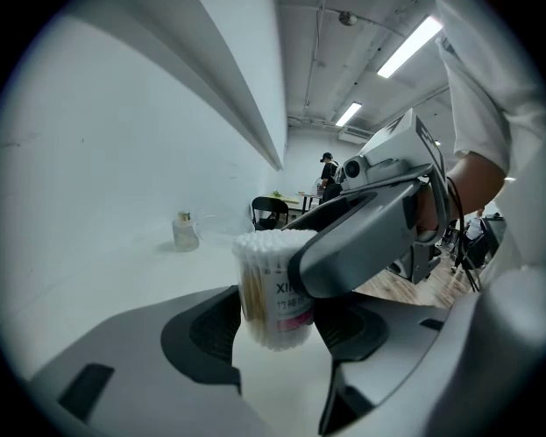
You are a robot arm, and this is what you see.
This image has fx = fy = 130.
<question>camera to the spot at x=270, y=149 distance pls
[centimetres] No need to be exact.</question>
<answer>191 cm</answer>
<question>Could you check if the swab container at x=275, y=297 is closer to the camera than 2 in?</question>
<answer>nope</answer>
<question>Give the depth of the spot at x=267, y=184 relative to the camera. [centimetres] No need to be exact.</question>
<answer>255 cm</answer>
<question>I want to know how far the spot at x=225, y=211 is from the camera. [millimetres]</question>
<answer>938 mm</answer>
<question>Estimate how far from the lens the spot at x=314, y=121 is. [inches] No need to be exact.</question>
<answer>136 in</answer>
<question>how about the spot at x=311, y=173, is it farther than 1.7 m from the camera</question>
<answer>yep</answer>
